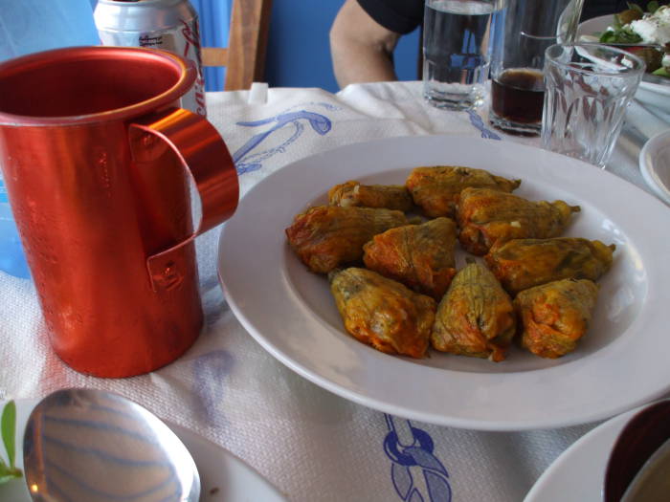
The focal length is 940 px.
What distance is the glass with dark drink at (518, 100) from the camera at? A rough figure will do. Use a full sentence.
The camera sees the glass with dark drink at (518, 100) at a depth of 75cm.

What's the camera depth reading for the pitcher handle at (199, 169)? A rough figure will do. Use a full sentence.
By my estimate, the pitcher handle at (199, 169) is 44cm from the camera.

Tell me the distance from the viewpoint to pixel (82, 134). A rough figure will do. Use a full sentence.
The distance from the camera to pixel (82, 134) comes out to 44cm.

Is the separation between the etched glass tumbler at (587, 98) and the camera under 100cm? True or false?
True

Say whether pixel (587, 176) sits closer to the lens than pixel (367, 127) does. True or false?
True

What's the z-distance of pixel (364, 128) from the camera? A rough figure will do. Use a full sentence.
Looking through the camera, pixel (364, 128) is about 76cm away.

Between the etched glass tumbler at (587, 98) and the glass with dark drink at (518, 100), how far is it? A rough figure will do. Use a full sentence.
The actual distance between the glass with dark drink at (518, 100) and the etched glass tumbler at (587, 98) is close to 7cm.

